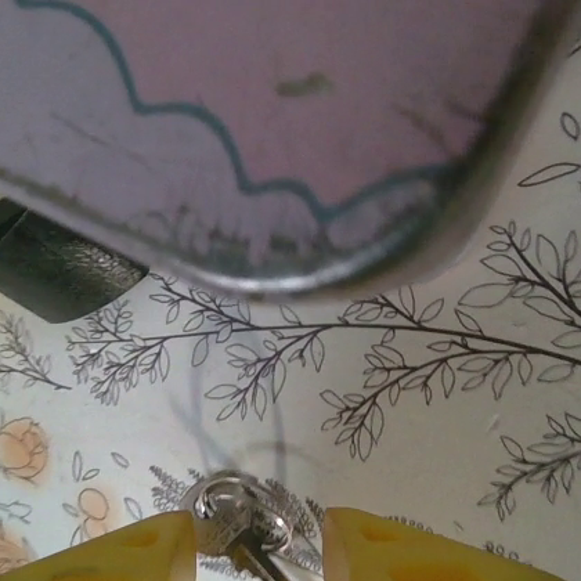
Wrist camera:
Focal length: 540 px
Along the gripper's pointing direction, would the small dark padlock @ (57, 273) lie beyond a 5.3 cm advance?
No
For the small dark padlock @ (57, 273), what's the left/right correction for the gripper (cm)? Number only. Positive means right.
-4.1
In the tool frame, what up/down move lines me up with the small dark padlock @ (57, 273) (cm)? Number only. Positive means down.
-3.6
